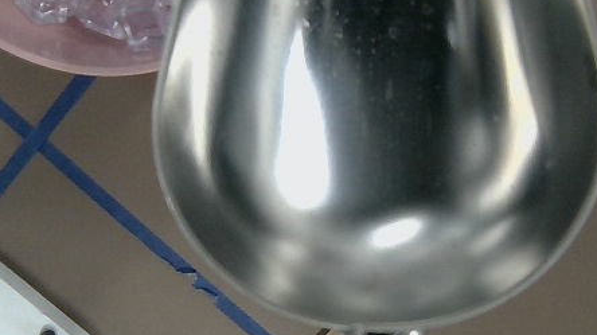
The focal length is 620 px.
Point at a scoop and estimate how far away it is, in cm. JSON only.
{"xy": [383, 98], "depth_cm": 12.3}
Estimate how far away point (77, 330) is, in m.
0.407
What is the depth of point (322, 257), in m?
0.125
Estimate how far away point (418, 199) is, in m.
0.123
